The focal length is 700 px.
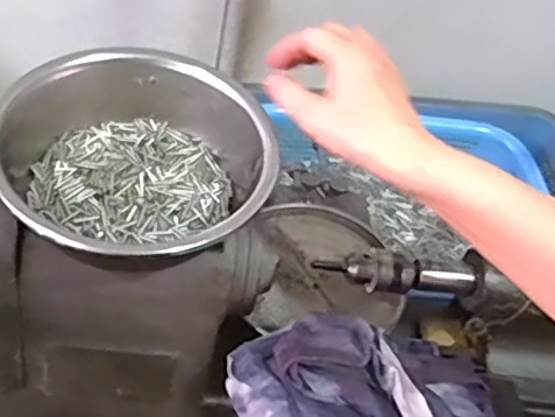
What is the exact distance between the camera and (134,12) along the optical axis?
2.899 feet

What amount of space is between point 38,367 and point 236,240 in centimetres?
19.2

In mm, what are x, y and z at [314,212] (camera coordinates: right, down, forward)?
(30, 4, 651)

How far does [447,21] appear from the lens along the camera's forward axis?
90.5cm

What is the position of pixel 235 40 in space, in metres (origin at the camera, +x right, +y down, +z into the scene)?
(-0.058, -0.216, 0.906)

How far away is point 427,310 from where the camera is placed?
0.670m

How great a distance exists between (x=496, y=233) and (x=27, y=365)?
350 mm

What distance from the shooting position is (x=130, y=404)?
55.9 centimetres

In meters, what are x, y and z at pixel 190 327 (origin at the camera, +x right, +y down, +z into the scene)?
(-0.065, 0.087, 0.504)

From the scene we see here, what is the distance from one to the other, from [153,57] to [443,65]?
1.844 feet

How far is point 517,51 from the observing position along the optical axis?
37.15 inches

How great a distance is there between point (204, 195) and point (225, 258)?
0.045 metres

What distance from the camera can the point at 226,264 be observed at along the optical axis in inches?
18.90

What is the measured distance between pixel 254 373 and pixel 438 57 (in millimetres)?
594

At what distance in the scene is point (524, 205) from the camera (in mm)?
399

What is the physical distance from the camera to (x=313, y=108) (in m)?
0.435

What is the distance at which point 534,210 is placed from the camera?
1.306 feet
